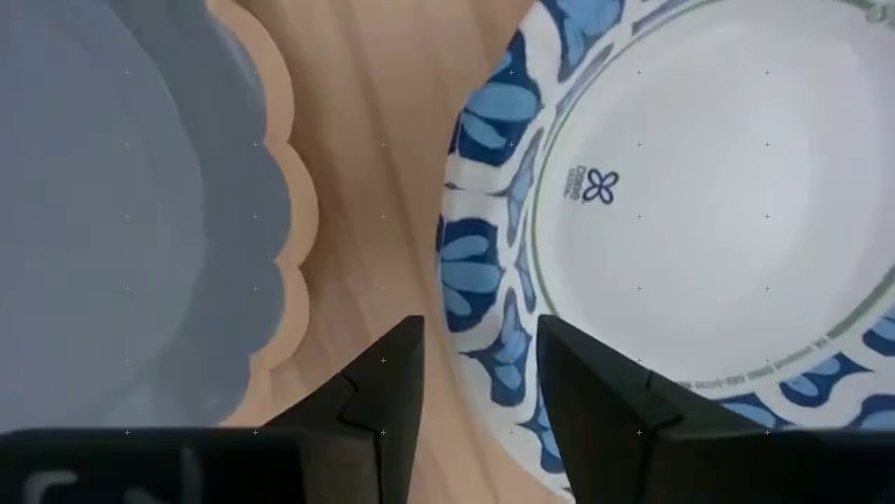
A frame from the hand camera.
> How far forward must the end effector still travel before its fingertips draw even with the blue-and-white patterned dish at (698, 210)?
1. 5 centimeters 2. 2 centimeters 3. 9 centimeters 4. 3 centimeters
1. 5 centimeters
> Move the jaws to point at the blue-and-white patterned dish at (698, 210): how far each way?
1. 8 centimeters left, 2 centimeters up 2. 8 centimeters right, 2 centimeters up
2. 8 centimeters right, 2 centimeters up
